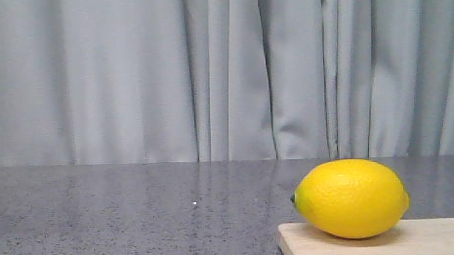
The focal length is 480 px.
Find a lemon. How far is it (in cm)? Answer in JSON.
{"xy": [354, 198], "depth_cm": 36.7}
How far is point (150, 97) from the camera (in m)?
0.714
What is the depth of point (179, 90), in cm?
71.4
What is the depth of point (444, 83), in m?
0.739
